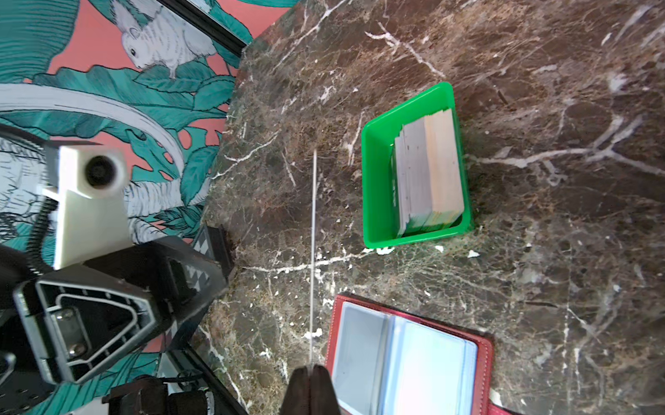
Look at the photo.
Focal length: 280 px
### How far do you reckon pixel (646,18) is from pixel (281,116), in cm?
44.5

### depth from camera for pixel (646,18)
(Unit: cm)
21.8

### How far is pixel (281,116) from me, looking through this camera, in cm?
53.7

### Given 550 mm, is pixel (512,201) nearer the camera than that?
yes

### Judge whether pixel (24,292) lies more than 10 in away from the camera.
no

